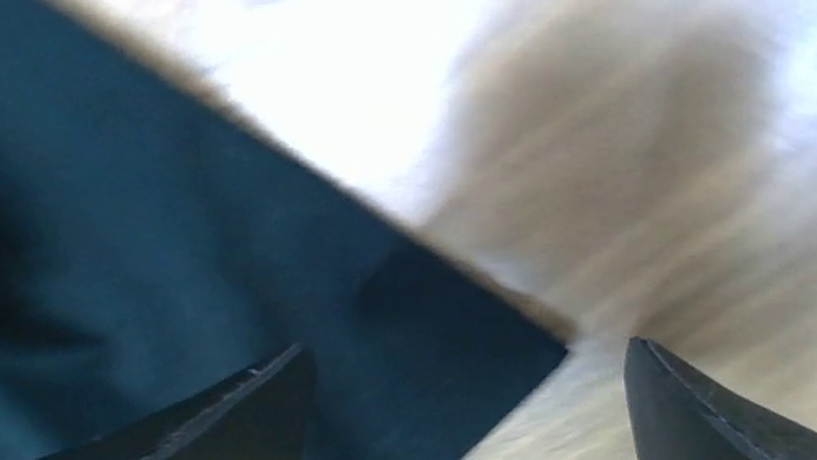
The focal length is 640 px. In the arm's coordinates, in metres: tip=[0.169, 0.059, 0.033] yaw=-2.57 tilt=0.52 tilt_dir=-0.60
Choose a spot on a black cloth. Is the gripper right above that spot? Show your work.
Black cloth: at (153, 251)
Where the gripper would land: (481, 331)
Error right in the image ≈ -0.088 m
Error up in the image ≈ 0.018 m
Image right, in the arm's axes = (cos(yaw), sin(yaw)) = (cos(-2.57), sin(-2.57)) = (-0.841, -0.541)
Image up, in the arm's axes = (-sin(yaw), cos(yaw)) = (0.541, -0.841)
Move = error right * image right + error up * image up = -0.088 * (-0.841, -0.541) + 0.018 * (0.541, -0.841) = (0.084, 0.032) m
New position = tip + move = (0.169, 0.059) + (0.084, 0.032) = (0.253, 0.091) m
Length of the move = sqrt(0.084^2 + 0.032^2) = 0.090 m
Lined up (within 0.02 m)? 0.090 >= 0.02, so no
